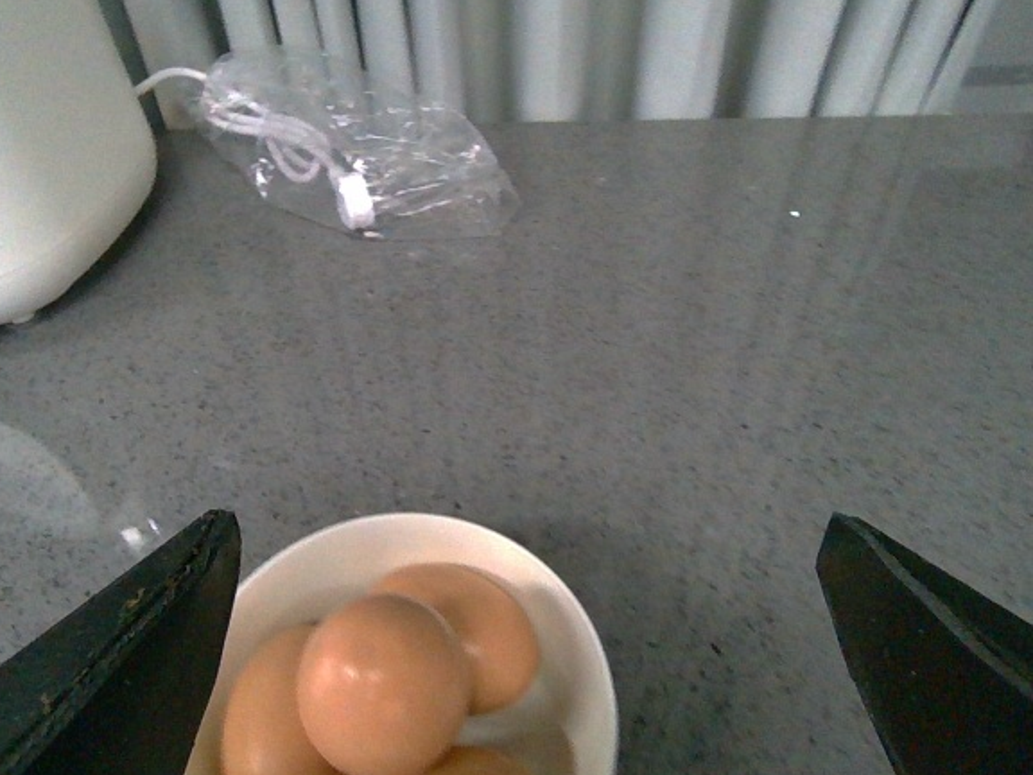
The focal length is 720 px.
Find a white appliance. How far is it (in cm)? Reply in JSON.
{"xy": [18, 137], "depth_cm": 32.9}
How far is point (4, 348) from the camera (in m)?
0.374
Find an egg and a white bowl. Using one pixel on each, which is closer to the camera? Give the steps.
Egg: at (384, 671), depth ≈ 16.1 cm
White bowl: at (560, 729), depth ≈ 20.3 cm
Depths: 16.1 < 20.3
Closer to the camera: egg
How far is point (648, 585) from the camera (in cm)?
25.7
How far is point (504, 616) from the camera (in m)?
0.211
